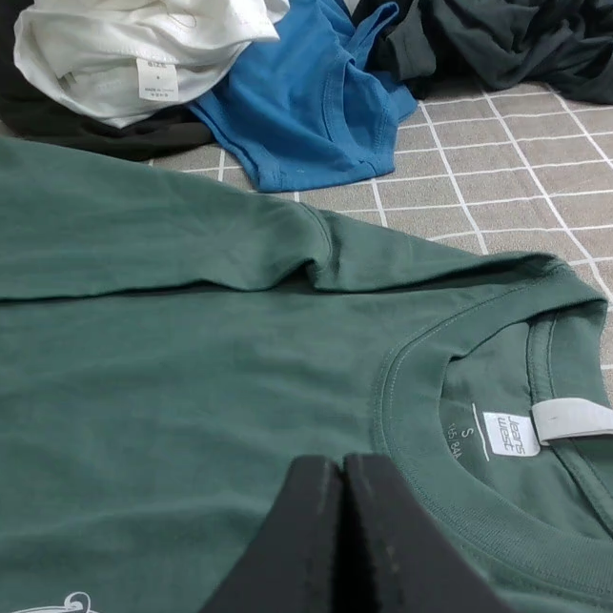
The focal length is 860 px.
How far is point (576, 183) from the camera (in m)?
0.51
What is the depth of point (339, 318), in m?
0.41
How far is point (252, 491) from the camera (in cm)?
32.5
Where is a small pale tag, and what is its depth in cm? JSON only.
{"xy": [510, 429], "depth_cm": 34.3}
